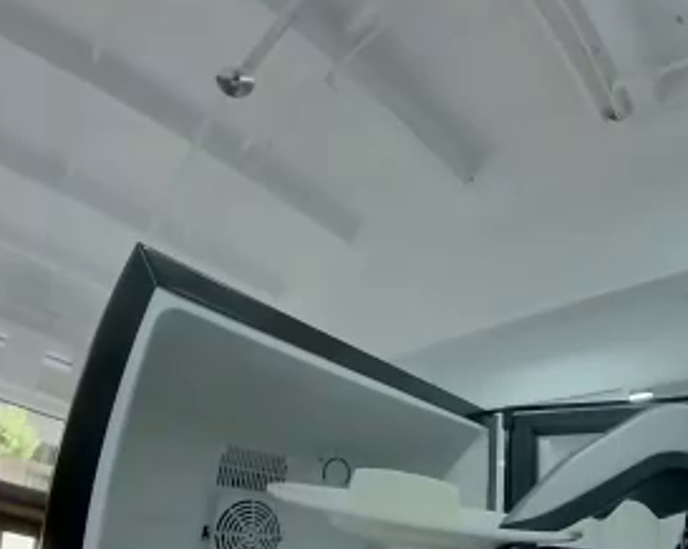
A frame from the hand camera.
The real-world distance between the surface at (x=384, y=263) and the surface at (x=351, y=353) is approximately 12.3 ft.
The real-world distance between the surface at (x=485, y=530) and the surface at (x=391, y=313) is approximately 12.2 ft.
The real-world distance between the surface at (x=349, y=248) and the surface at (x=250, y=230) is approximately 3.7 ft.
